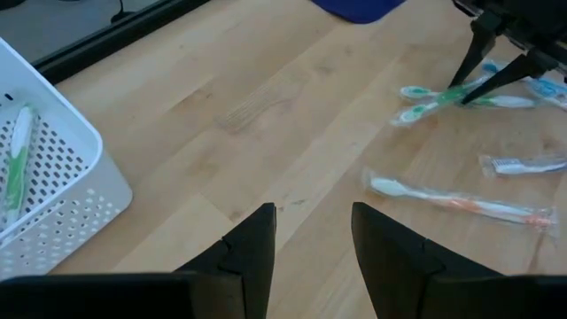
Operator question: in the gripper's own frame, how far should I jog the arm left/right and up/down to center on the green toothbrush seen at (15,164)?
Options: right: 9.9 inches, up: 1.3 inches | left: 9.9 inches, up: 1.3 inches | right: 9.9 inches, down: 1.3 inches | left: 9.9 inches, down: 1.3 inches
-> left: 9.9 inches, down: 1.3 inches
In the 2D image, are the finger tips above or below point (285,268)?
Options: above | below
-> above
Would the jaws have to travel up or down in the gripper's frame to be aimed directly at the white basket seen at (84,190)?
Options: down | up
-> down
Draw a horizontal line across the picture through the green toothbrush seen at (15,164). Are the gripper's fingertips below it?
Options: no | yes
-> yes
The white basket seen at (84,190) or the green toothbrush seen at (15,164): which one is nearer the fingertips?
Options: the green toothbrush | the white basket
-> the white basket
